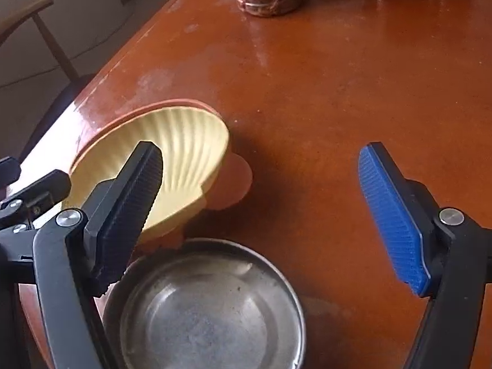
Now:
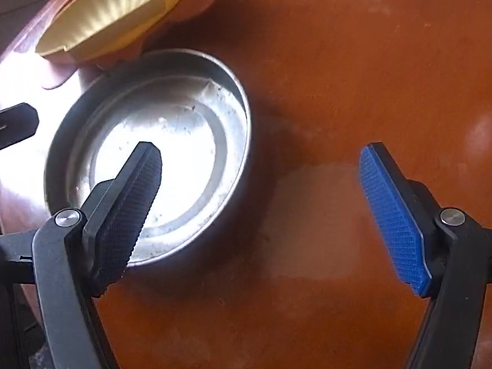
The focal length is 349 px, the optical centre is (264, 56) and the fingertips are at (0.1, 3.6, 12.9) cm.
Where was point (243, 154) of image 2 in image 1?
[292, 334]
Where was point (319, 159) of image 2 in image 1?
[357, 333]
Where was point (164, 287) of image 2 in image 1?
out of view
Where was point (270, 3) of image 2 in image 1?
[299, 177]
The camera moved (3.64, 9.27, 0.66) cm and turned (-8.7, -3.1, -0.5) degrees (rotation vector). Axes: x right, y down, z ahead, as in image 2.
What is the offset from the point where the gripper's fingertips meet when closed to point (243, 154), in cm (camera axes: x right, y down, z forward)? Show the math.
Match in image 1: (292, 334)
Lens distortion: too large to triangulate
Depth ≈ 15.5 cm
Right of the camera ≈ -1.0 cm
Down from the camera ≈ 4.5 cm
From the fingertips = (right, down, depth) - fingertips = (-1.0, 4.5, 15.5) - (0.1, 3.6, 12.9) = (-1.1, 0.9, 2.6) cm
Between the fingers? no
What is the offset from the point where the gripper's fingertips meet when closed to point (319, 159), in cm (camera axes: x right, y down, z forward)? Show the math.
Match in image 1: (357, 333)
Lens distortion: too large to triangulate
Depth ≈ 17.1 cm
Right of the camera ≈ 2.8 cm
Down from the camera ≈ 5.3 cm
From the fingertips = (right, down, depth) - fingertips = (2.8, 5.3, 17.1) - (0.1, 3.6, 12.9) = (2.7, 1.7, 4.2) cm
Between the fingers? no
